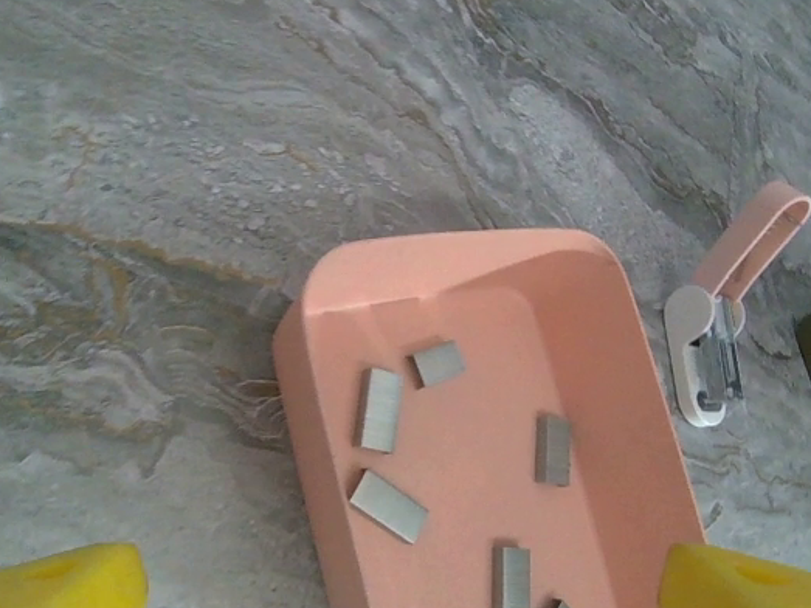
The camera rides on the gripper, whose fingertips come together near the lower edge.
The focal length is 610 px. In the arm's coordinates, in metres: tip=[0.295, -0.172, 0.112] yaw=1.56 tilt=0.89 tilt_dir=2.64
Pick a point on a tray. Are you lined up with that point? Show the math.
Tray: at (296, 357)
Spot straight below the gripper: (231, 563)
Gap right in the picture ≈ 0.005 m
Gap up in the picture ≈ 0.053 m
Picture right, in the arm's axes = (cos(yaw), sin(yaw)) = (cos(1.56), sin(1.56)) = (0.011, 1.000)
Picture up, in the arm's axes = (-sin(yaw), cos(yaw)) = (-1.000, 0.011)
Move = gap right × picture right + gap up × picture up = 0.005 × (0.011, 1.000) + 0.053 × (-1.000, 0.011) = (-0.053, 0.006) m
New position = tip + move = (0.295, -0.172) + (-0.053, 0.006) = (0.242, -0.166) m
Length of the move = √((-0.053)² + 0.006²) = 0.053 m
Lined up (within 0.02 m)? 0.053 ≥ 0.02, so no
